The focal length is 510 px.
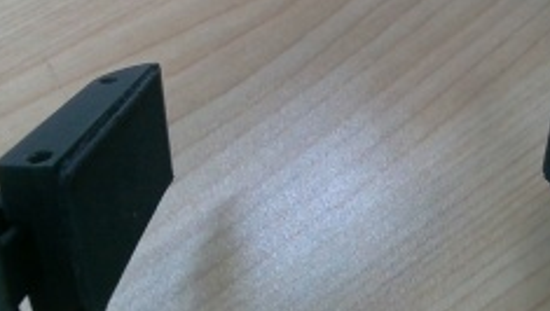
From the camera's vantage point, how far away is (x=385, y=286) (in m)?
0.116

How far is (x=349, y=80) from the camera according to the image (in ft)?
0.453

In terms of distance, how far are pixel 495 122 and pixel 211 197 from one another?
0.076 m

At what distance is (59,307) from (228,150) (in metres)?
0.063

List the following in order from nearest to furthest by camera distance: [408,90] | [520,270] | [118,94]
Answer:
1. [118,94]
2. [520,270]
3. [408,90]

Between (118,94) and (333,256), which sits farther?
(333,256)

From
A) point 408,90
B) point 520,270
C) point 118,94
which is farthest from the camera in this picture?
point 408,90

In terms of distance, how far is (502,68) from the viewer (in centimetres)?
13.4

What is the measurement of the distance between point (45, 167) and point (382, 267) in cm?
7.6

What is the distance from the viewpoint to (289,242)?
12.2 centimetres

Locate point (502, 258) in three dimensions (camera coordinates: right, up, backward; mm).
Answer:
(53, -24, -115)

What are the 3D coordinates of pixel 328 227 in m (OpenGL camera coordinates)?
(0.013, -0.017, -0.122)

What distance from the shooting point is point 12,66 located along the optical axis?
15.2 cm

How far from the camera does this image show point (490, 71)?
0.442 feet

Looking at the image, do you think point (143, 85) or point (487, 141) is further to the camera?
point (487, 141)

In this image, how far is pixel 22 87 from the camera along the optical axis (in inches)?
5.85

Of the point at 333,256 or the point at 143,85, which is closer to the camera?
the point at 143,85

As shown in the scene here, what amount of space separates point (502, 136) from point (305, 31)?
0.205 ft

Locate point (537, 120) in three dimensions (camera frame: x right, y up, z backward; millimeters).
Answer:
(69, 9, -127)

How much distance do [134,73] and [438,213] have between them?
0.076 m

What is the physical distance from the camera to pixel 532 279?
4.42 inches

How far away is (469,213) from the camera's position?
0.393ft

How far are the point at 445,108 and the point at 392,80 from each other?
1.7 centimetres
